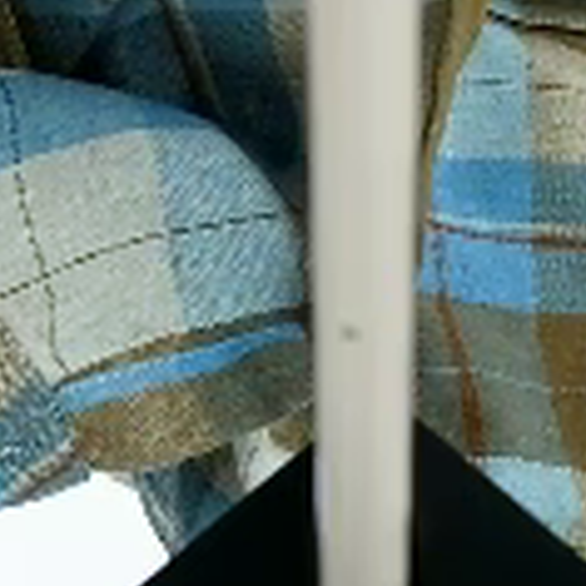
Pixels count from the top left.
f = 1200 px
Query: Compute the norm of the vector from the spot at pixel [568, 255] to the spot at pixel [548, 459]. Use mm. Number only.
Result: 57
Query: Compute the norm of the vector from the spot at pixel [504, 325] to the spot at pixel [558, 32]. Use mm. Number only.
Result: 94
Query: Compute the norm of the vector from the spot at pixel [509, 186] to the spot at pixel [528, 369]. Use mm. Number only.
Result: 52
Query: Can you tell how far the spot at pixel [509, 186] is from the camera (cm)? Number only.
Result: 33.3
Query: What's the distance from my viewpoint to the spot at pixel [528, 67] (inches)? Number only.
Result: 13.6
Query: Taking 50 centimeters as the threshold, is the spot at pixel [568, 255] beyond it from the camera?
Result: no
